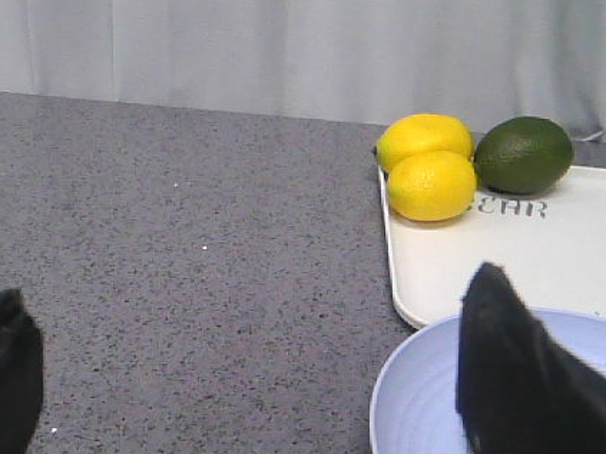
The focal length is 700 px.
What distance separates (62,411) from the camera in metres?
0.375

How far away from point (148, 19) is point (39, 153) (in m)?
0.183

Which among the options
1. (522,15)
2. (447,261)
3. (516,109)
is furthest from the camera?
(516,109)

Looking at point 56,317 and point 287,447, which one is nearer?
point 287,447

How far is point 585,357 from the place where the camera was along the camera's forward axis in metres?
0.429

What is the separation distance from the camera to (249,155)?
67.2 cm

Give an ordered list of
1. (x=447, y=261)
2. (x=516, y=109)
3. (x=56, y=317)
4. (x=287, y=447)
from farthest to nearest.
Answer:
1. (x=516, y=109)
2. (x=447, y=261)
3. (x=56, y=317)
4. (x=287, y=447)

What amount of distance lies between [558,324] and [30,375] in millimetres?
392

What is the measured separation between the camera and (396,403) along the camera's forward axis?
1.239ft

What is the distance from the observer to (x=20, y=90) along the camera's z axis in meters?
0.760

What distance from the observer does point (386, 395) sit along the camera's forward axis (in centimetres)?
37.1

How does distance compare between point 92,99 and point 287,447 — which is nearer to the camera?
point 287,447

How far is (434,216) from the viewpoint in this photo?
1.848 feet

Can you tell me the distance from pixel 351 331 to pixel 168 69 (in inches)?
16.02

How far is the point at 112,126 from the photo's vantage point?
0.707 metres

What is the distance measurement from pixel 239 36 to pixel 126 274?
0.332 metres

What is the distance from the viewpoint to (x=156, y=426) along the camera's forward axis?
1.224 feet

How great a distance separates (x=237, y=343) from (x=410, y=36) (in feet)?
1.372

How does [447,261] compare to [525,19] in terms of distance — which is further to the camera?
[525,19]

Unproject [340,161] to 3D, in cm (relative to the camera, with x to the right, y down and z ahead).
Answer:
(3.6, -6.3, 67.5)

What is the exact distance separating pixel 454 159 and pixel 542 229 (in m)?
0.094

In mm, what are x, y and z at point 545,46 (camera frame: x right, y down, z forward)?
(245, -184, 723)

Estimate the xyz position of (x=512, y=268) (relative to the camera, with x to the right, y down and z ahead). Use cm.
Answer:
(15.4, 3.0, 53.3)
